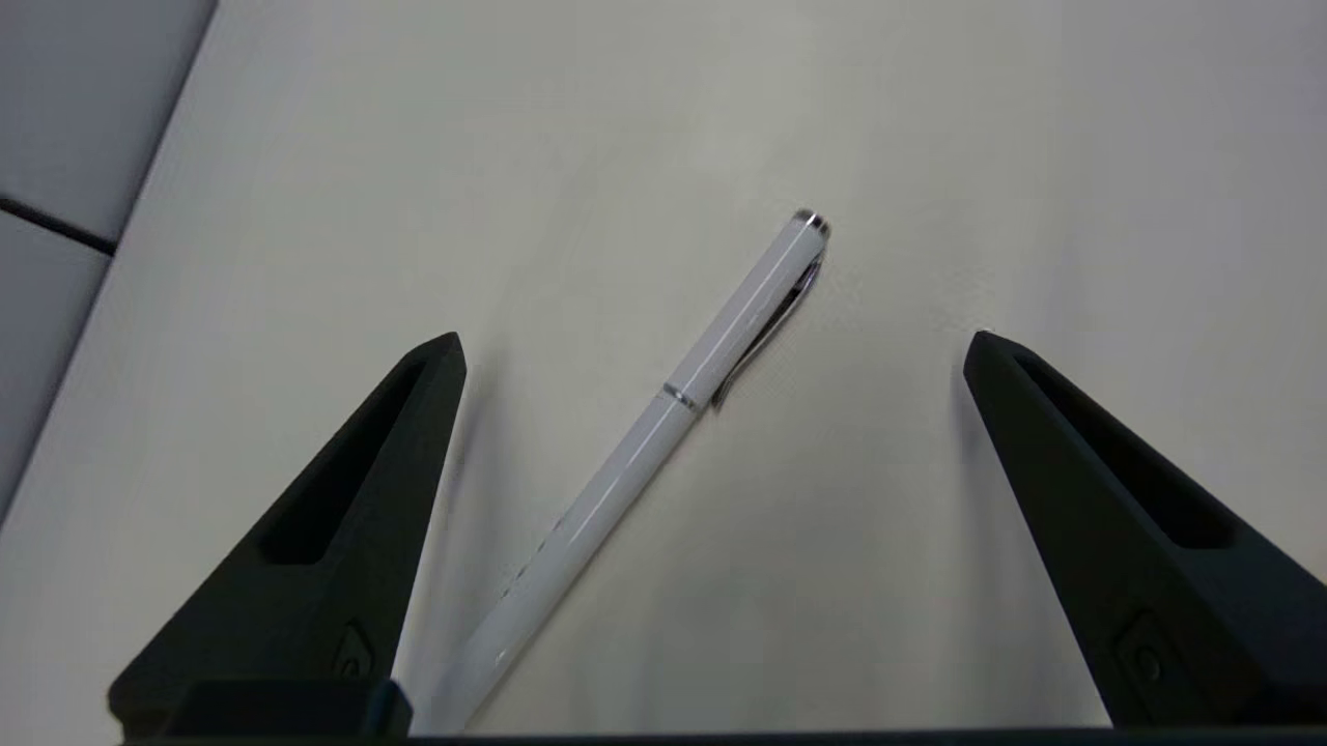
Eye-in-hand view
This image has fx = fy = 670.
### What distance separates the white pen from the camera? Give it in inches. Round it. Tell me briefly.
Relative to the camera, the white pen sits at a depth of 6 inches.

